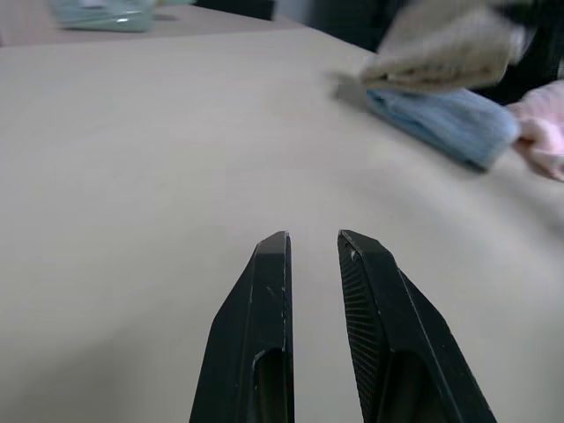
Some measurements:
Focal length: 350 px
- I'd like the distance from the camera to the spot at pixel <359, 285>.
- ~73 mm
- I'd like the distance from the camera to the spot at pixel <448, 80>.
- ~365 mm
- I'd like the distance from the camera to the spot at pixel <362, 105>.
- ~430 mm
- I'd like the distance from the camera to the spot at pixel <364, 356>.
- ~68 mm
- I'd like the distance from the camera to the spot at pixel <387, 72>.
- ~408 mm
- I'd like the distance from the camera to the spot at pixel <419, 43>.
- ~376 mm
